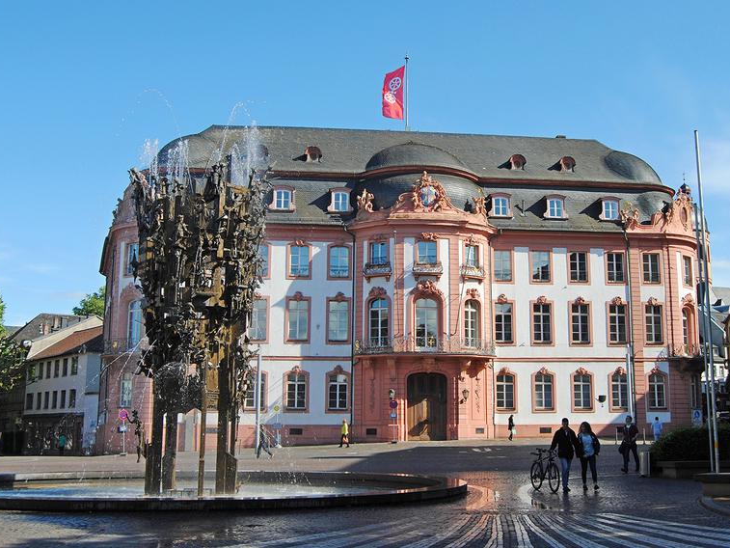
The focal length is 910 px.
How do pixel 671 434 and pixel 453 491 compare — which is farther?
pixel 671 434

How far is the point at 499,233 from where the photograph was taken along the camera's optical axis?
174 feet

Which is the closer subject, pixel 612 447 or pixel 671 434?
pixel 671 434

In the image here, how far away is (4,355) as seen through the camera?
69676 mm

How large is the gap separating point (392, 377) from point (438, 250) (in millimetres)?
7454

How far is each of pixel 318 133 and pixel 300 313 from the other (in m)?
13.5

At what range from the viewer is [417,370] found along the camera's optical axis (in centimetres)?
4961

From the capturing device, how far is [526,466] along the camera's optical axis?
31938mm

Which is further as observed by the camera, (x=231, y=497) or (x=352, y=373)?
(x=352, y=373)

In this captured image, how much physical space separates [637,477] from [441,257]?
87.0 ft

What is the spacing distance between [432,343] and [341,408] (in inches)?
252

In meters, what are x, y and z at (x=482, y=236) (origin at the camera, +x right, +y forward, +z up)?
(6.74, 52.14, 2.13)

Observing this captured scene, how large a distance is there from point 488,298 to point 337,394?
1017cm

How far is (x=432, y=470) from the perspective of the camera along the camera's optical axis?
30481 millimetres

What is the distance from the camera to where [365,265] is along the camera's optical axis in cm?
5132

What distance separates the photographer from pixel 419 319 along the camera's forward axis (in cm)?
5011

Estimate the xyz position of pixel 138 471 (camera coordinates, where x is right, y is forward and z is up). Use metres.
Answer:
(-6.35, 25.69, -5.53)

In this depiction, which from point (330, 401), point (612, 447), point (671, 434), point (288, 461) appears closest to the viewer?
point (671, 434)

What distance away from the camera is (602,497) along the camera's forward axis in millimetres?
19306

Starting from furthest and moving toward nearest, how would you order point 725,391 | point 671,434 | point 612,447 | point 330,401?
point 725,391 > point 330,401 > point 612,447 > point 671,434

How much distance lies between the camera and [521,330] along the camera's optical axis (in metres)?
52.7

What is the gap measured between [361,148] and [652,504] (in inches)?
1705

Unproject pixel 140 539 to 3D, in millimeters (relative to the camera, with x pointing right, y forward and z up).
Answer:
(-2958, 12069, -3498)
